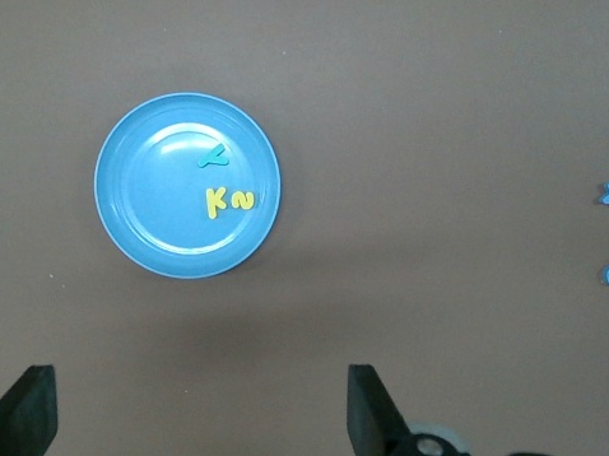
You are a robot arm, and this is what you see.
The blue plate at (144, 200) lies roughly 15 inches from the fingertips.
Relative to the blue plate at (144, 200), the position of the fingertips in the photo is lower.
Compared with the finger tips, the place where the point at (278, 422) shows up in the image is lower.
